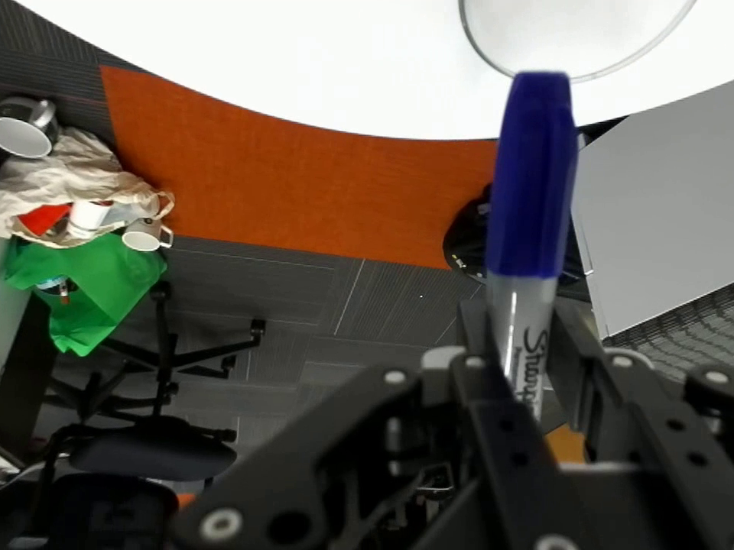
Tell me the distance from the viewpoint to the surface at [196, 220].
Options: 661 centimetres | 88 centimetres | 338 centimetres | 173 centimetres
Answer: 173 centimetres
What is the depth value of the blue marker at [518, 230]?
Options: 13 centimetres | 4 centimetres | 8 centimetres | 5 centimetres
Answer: 13 centimetres
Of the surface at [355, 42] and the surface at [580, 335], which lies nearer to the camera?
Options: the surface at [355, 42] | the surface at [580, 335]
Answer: the surface at [580, 335]
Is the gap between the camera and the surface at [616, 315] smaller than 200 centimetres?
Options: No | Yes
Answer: Yes
